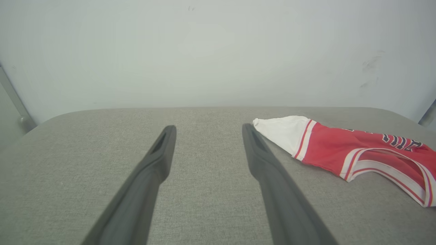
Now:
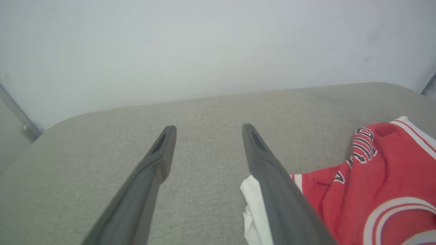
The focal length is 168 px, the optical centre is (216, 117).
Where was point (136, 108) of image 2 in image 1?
[134, 109]
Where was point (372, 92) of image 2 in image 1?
[366, 116]
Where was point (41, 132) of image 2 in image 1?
[36, 125]
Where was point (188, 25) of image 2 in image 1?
[194, 37]
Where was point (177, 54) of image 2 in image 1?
[181, 64]
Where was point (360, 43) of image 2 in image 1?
[357, 70]
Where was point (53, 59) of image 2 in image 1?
[62, 56]
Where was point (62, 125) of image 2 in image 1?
[59, 118]
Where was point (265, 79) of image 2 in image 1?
[264, 96]
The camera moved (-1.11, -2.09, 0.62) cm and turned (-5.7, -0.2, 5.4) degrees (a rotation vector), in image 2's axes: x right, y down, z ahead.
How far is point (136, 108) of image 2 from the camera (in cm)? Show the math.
Same point in image 1: (134, 109)
Lens distortion: small
Corrected for the turn = (134, 109) rotated by (5.7, 0.2, -5.4) degrees = (133, 100)
Shift in y = 100 - 108 = -8 px, too small to triangulate
Depth by eye ≈ 46.1 cm
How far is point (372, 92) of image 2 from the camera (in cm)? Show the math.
Same point in image 1: (366, 116)
Lens distortion: too large to triangulate
Depth by eye ≈ 47.9 cm
